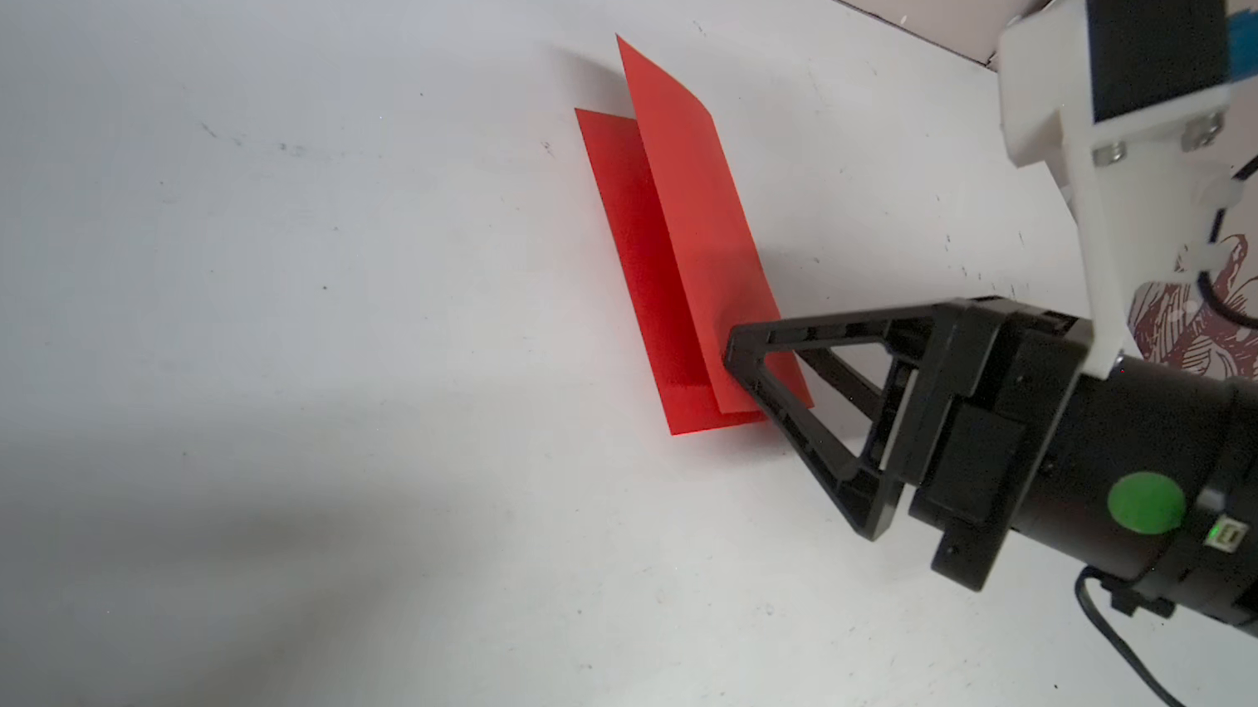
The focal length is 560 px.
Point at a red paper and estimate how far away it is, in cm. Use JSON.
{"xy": [677, 222], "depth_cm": 20.2}
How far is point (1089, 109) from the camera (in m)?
0.12
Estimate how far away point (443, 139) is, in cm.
20.5
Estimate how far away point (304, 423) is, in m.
0.15
